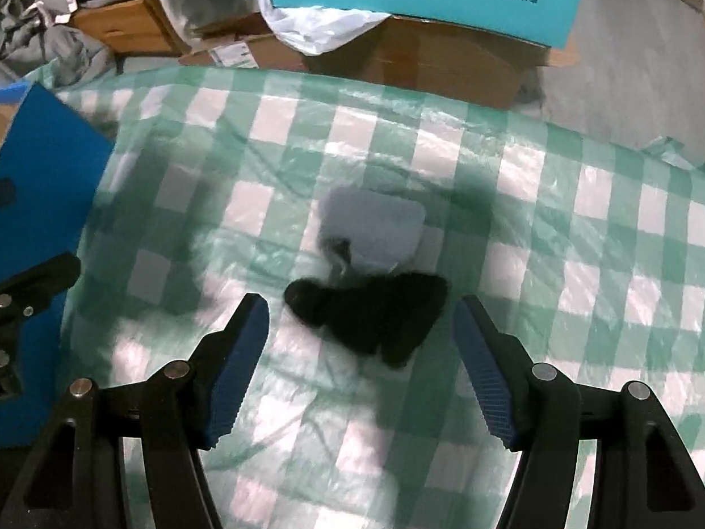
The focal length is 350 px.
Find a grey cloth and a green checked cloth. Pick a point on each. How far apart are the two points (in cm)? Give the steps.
Grey cloth: pixel (374, 232), depth: about 18.0 cm
Green checked cloth: pixel (610, 257), depth: about 20.3 cm
Gap in the image plane: about 17.3 cm
Depth gap = 20.3 - 18.0 = 2.3 cm
Total distance = sqrt(gap in the image plane^2 + depth gap^2) = sqrt(17.3^2 + 2.3^2) = 17.5 cm
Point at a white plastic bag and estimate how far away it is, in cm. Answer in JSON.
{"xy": [317, 29], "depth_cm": 35.5}
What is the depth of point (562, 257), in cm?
21.0
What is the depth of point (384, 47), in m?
0.410
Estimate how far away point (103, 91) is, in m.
0.276
